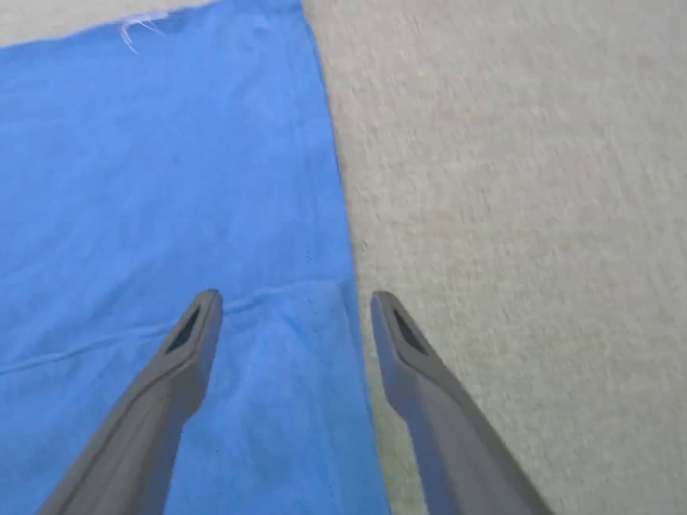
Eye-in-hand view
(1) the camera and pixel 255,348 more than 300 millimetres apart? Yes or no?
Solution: no
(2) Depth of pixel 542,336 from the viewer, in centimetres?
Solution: The depth is 15 centimetres.
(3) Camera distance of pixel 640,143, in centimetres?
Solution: I'd say 18 centimetres.
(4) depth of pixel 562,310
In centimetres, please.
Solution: The camera is 16 centimetres from pixel 562,310.
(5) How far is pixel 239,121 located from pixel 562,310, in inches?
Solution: Somewhere around 6 inches.
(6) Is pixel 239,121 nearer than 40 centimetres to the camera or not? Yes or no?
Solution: yes
